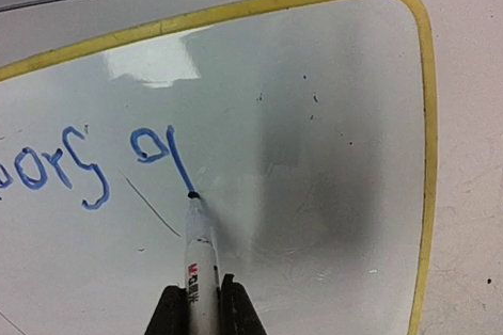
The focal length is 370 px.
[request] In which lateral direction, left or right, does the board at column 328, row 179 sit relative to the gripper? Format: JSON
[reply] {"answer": "right"}
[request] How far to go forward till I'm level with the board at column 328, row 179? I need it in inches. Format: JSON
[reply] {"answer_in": 1.9}
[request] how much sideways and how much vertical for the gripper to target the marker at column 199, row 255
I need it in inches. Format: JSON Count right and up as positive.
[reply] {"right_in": -0.1, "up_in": 0.1}
